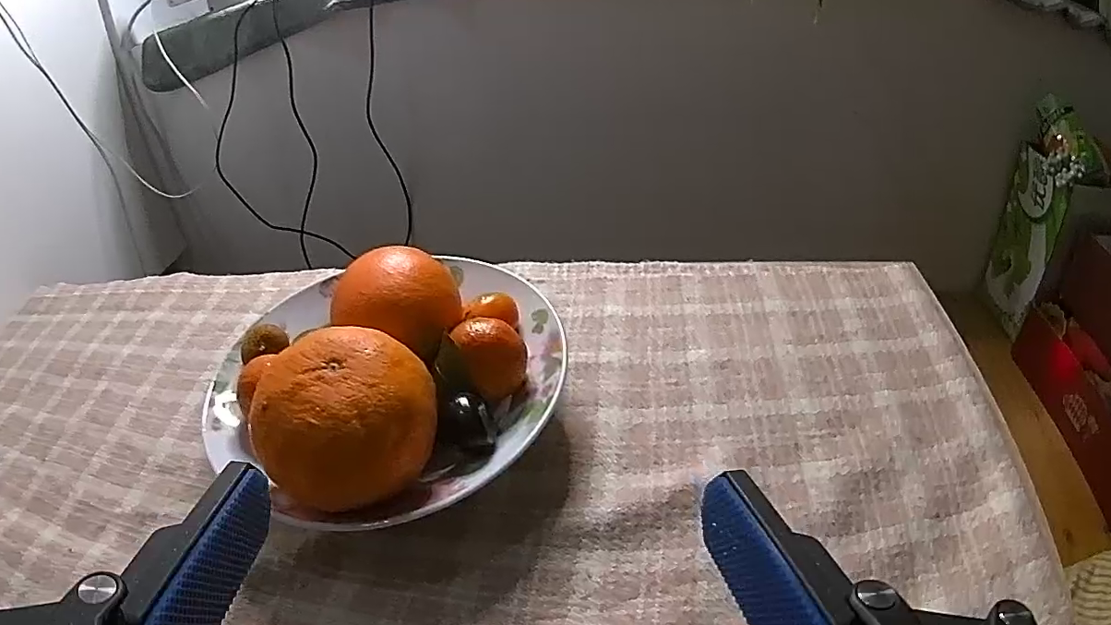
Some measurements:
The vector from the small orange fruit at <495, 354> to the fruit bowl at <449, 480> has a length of 5.5 cm.
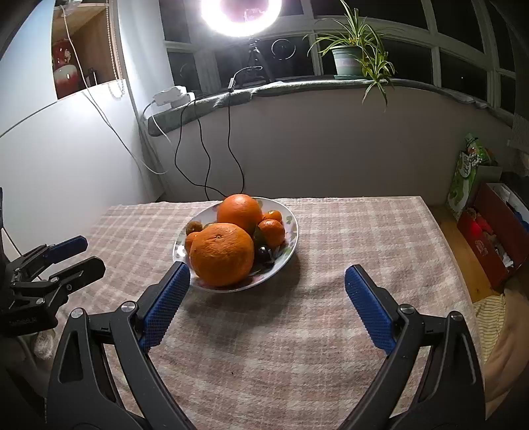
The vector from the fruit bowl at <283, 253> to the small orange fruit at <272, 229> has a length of 3.2 cm.
